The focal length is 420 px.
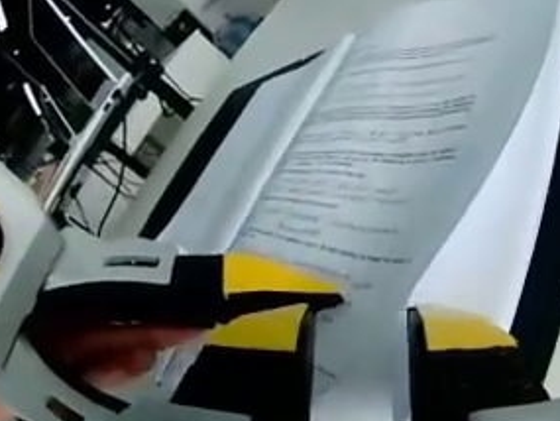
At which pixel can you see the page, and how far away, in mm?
(395,144), 195 mm

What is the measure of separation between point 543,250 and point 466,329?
40 mm

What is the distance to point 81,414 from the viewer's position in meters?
0.128

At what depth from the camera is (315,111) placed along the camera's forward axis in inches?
11.10

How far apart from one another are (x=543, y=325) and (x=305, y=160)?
0.575 feet

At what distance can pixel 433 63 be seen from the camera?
20.8 cm

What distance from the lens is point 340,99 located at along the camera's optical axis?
0.260 m

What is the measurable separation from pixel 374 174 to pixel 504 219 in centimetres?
7.8

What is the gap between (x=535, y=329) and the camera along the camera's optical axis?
0.337 feet

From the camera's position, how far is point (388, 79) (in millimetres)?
231

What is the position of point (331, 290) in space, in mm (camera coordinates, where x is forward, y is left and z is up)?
(163, -19, -32)

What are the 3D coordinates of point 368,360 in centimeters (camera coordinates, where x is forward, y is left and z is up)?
(13.6, -2.8, -5.3)

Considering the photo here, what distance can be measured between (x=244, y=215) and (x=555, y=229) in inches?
7.86

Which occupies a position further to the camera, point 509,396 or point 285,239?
point 285,239

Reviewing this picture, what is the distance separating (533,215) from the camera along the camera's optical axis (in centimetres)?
11.7

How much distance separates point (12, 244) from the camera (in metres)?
0.137

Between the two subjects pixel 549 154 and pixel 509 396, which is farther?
pixel 549 154

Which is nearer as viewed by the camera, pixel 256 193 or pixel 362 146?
pixel 362 146
